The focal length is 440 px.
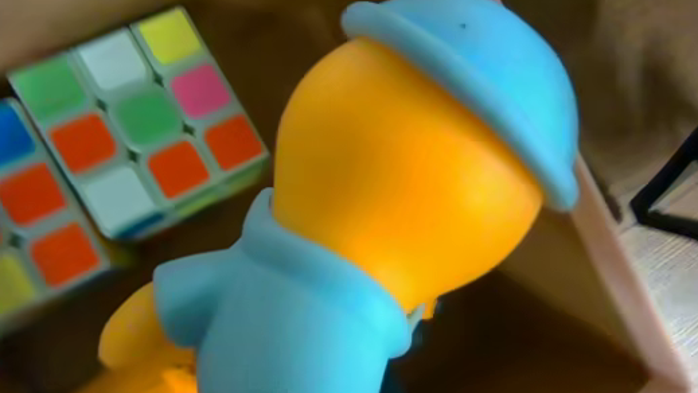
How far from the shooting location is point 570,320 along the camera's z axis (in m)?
0.151

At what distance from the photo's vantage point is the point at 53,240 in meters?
0.126

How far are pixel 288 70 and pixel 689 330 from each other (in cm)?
27.2

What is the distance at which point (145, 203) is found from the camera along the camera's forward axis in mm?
134

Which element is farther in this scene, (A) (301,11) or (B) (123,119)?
(A) (301,11)

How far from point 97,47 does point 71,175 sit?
4.1 centimetres

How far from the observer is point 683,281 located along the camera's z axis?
0.256m

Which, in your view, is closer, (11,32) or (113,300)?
(11,32)

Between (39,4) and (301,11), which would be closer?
(39,4)

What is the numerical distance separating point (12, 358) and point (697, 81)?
39.5 centimetres

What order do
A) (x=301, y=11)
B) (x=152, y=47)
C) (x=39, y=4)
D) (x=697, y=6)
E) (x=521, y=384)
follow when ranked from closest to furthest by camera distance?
(x=39, y=4) → (x=152, y=47) → (x=521, y=384) → (x=301, y=11) → (x=697, y=6)

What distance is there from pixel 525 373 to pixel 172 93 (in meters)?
0.163

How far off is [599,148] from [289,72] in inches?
7.13

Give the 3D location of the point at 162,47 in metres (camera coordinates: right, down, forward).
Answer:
(-0.060, -0.048, 0.142)

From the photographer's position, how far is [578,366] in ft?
0.492

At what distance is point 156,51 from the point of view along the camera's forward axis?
0.463ft

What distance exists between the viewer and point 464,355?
0.204 meters

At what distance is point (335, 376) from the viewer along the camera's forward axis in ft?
0.232

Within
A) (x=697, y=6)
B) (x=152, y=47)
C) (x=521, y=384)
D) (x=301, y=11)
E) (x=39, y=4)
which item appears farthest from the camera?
(x=697, y=6)

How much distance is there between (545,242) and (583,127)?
0.142 metres

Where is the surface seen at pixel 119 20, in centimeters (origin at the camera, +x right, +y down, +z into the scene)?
(-7.5, -5.7, 14.3)

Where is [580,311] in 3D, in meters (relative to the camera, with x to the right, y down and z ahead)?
(0.077, 0.038, 0.143)

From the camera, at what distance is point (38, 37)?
131 mm
